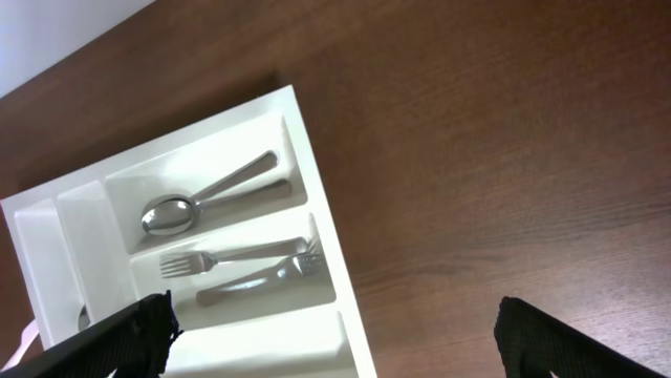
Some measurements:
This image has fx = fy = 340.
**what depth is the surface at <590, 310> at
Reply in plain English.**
Measured from the camera, the surface at <590, 310> is 0.323m away.

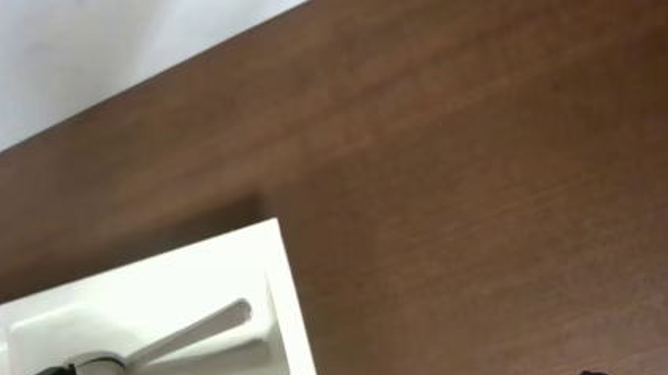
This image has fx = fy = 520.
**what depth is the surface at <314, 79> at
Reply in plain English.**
Measured from the camera, the surface at <314, 79> is 0.451m away.

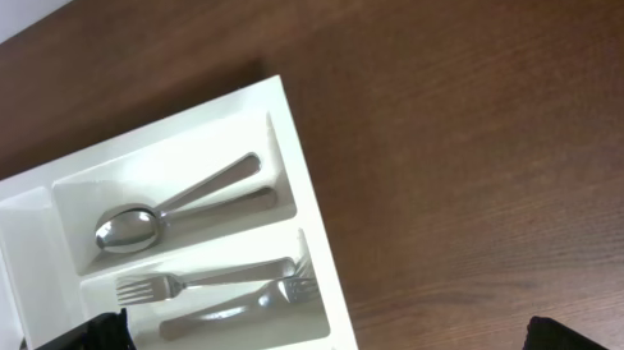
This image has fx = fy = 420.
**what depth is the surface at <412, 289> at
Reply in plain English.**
Measured from the camera, the surface at <412, 289> is 0.364m away.

